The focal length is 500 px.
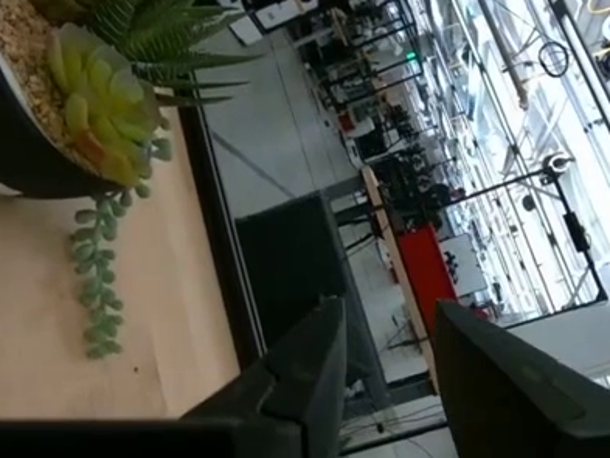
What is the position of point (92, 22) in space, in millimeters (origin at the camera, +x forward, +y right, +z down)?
(222, -91, -89)

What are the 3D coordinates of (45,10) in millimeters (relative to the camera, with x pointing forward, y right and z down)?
(216, -107, -91)

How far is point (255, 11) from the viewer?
3811 mm

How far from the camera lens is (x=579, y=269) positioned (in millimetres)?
3289

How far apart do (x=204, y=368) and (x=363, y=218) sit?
2330 mm

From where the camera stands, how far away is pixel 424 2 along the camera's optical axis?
4.211 metres

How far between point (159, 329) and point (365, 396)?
202.7cm

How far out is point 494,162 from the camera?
154.31 inches

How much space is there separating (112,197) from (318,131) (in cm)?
383.1

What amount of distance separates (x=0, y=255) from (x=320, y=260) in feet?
6.666

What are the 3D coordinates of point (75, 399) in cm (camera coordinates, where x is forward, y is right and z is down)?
(24.5, -10.9, 8.2)

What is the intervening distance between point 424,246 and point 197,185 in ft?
6.432

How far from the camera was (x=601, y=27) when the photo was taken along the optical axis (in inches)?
135.97

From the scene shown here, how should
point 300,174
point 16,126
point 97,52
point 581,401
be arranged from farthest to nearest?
point 300,174, point 97,52, point 16,126, point 581,401

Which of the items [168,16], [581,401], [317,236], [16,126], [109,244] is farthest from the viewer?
[317,236]

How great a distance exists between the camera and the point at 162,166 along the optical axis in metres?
0.411

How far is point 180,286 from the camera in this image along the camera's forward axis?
0.377 m

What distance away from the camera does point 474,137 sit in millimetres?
4004

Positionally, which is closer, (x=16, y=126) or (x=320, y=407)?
(x=320, y=407)

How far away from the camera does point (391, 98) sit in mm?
4138

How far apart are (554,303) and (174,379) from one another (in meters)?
3.540

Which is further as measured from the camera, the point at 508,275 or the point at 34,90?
the point at 508,275

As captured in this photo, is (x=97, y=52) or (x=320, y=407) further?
(x=97, y=52)
